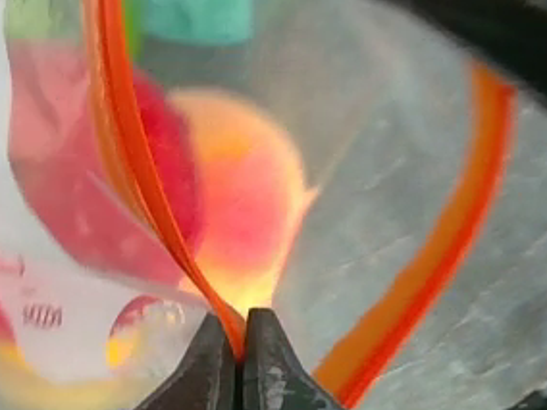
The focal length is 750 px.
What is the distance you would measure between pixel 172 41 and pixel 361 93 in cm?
11.4

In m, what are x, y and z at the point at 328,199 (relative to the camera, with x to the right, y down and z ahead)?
(0.031, -0.003, 0.430)

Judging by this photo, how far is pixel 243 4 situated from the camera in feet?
1.312

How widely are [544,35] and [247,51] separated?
0.262 meters

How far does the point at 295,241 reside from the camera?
1.383 feet

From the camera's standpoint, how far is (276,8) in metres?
0.415

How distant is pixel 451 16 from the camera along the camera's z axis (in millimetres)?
178

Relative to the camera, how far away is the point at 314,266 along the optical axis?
16.82 inches

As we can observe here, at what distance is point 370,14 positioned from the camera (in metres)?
0.439

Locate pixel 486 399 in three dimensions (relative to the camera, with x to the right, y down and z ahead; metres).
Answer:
(0.135, 0.124, 0.478)

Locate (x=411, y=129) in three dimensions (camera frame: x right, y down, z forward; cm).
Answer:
(8.2, -4.4, 45.1)

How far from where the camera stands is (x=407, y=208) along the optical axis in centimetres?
45.2

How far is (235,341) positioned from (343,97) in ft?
1.072

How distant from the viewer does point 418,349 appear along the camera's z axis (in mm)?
457

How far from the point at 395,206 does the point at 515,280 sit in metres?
0.102

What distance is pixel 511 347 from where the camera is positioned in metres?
0.485
